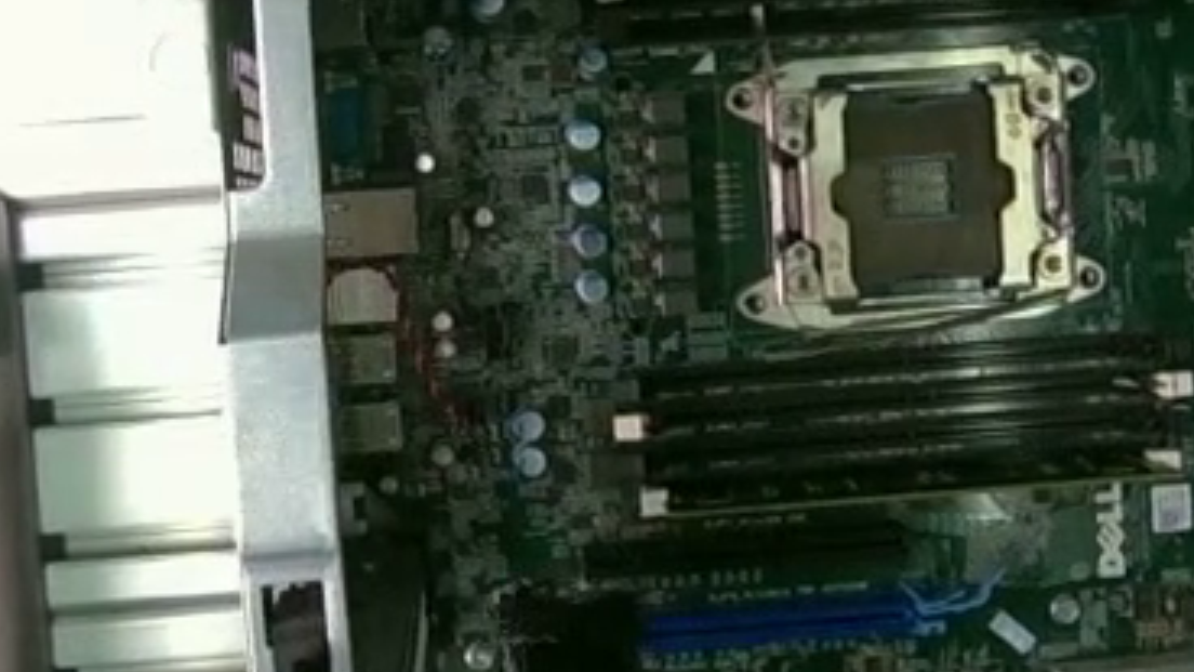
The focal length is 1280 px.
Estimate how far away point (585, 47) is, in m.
0.348
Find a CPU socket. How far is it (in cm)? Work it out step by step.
Location: (923, 206)
Opposite edges: (769, 198), (1067, 179)
Size in the image = sqrt((1067 - 769)^2 + (198 - 179)^2) = 299 px
Real size: about 8.3 cm
Distance = focal length * real size / size in the image = 1280 * 8.3 / 299 = 35.5 cm
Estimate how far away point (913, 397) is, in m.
0.352
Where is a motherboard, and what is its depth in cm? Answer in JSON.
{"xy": [871, 271], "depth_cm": 35.1}
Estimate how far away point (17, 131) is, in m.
0.366
